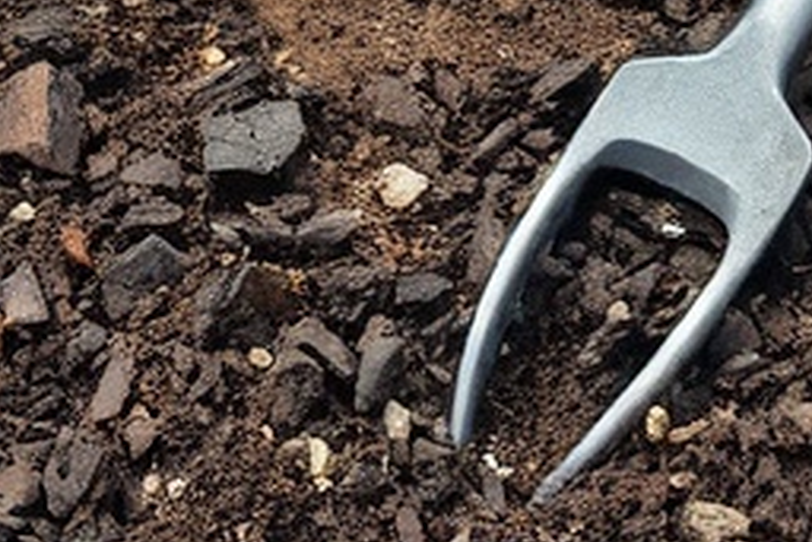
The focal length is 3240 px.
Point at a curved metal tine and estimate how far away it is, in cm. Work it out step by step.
Pixel: (667, 356)
Endpoints: (547, 502), (788, 210)
Apparent size = sqrt((788 - 547)^2 + (502 - 210)^2) = 379 px
True size ≈ 9.9 cm
Distance = focal length * true size / apparent size = 3240 * 9.9 / 379 = 84.6 cm
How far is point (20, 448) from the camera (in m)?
0.848
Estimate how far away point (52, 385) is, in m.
0.862
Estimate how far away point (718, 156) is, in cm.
87.1
